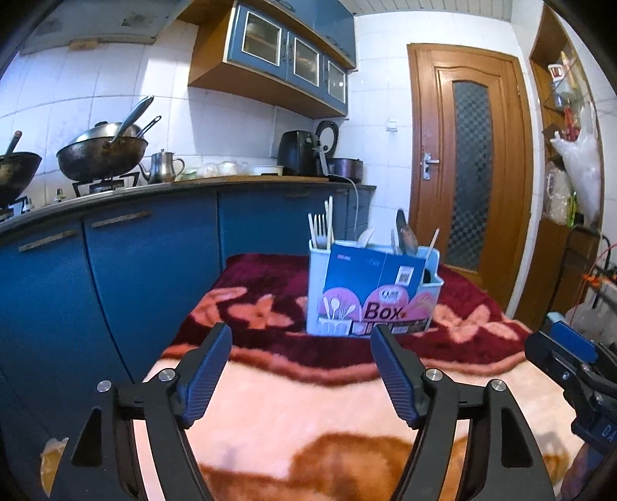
1. Give the depth of the wooden door at (x=469, y=170) relative to the camera.
a: 114.9 cm
b: 212.7 cm
a
2. Checking: how far is the pale blue utensil holder at (x=373, y=293) from my camera right now?
a: 16.2 cm
b: 47.0 cm
c: 27.6 cm
c
3. Would you say the surface at (x=304, y=271) is behind the surface at (x=293, y=229), depth-wise, from the camera's view?
a: Yes
b: No
b
4. Roughly how much farther back than the surface at (x=234, y=99) is the surface at (x=483, y=265)?
a: 9.5 cm
b: 63.9 cm
c: 17.9 cm
d: 33.8 cm
c
5. Looking at this photo, what's the depth of the surface at (x=202, y=318)?
a: 34.7 cm
b: 64.0 cm
a
6. What's the depth of the surface at (x=265, y=461) in this frame?
a: 2.5 cm
b: 4.5 cm
c: 13.7 cm
d: 7.8 cm
c
7. At what distance from the camera does the surface at (x=341, y=234) appear?
a: 246.8 cm
b: 38.8 cm
c: 133.2 cm
d: 71.9 cm
c
8. For the log: distance between the wooden door at (x=469, y=170) and the pale blue utensil holder at (x=373, y=293)?
a: 144.3 cm
b: 62.6 cm
c: 219.0 cm
d: 95.0 cm
a
